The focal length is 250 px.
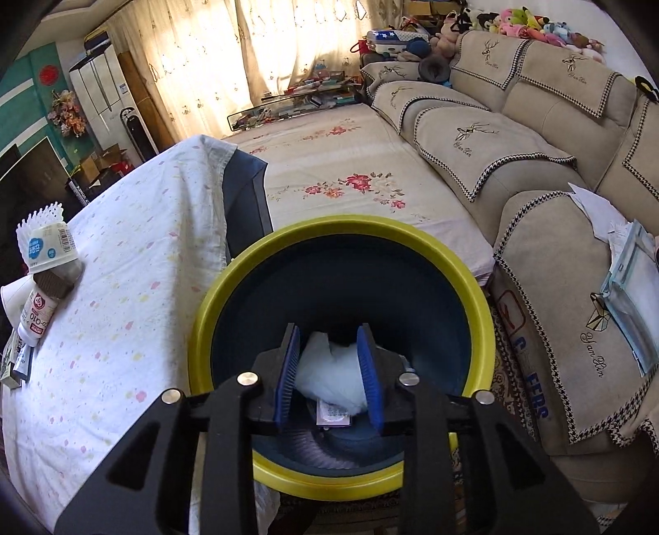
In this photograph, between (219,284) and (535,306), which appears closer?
(219,284)

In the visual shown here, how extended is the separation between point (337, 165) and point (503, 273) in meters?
0.931

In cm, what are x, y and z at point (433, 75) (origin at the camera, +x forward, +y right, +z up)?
(129.2, 75.6, 138.8)

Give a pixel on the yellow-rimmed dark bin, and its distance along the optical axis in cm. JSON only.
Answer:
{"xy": [474, 288], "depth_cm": 16.2}

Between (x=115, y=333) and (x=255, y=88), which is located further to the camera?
(x=255, y=88)

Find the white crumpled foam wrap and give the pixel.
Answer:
[334,377]

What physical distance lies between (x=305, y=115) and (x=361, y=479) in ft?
7.642

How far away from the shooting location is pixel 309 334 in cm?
28.8

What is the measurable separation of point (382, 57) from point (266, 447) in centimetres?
226.6

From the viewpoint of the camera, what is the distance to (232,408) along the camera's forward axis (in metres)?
0.062

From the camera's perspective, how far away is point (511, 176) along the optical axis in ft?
1.868

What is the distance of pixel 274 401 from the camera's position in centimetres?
7.0

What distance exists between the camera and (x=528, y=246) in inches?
19.14

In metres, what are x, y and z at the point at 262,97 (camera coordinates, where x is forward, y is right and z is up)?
(2.144, -0.676, 1.801)

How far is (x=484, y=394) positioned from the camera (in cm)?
6.5

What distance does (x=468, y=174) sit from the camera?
706 millimetres

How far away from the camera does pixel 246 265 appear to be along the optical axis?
0.224 m

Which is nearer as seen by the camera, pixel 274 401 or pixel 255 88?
pixel 274 401

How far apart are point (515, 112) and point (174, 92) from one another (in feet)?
9.676
